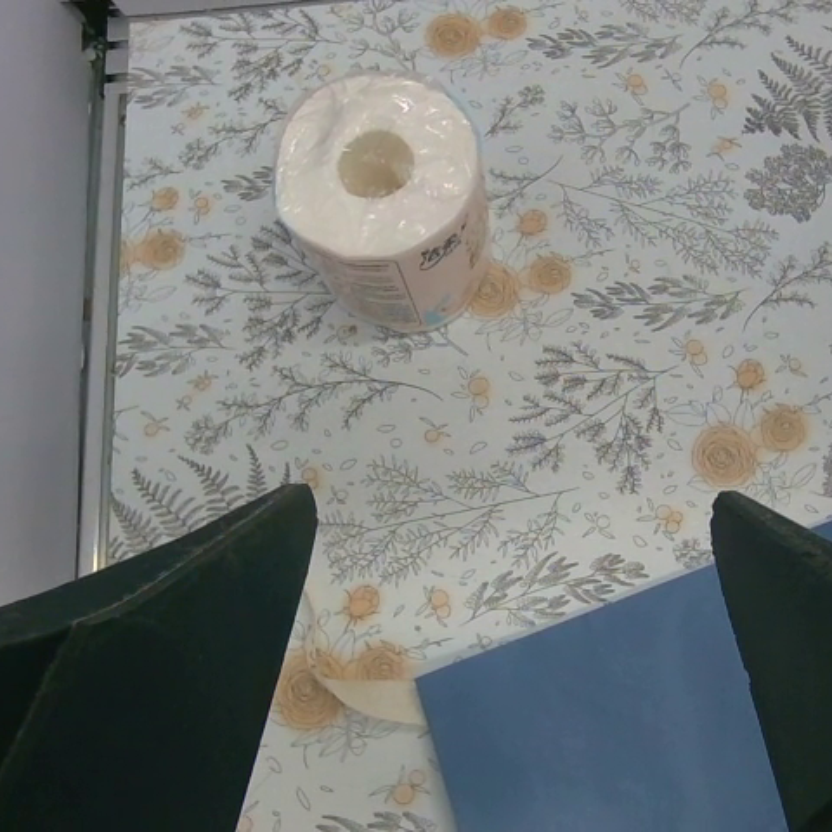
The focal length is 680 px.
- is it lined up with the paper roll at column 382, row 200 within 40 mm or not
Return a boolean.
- false
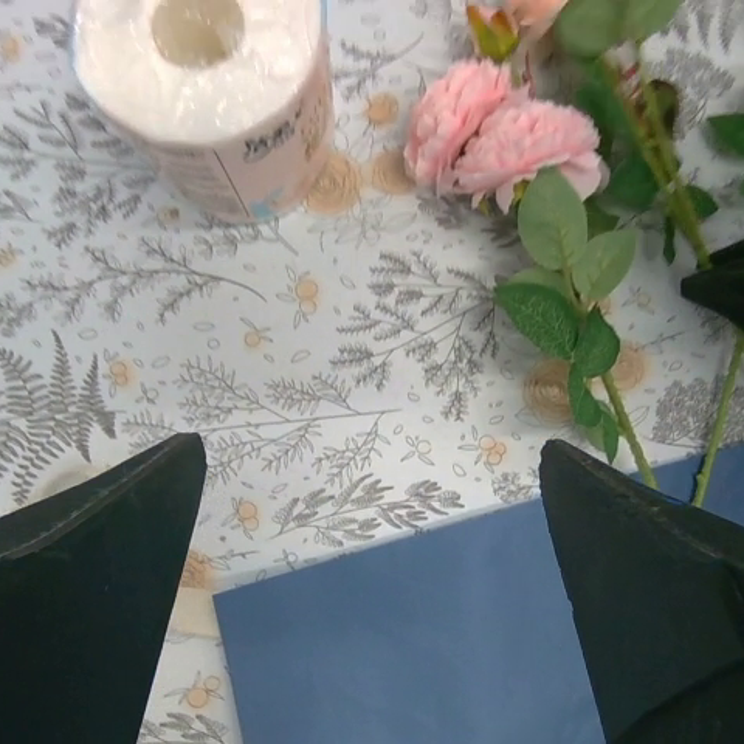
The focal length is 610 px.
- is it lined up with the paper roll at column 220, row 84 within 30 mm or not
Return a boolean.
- false
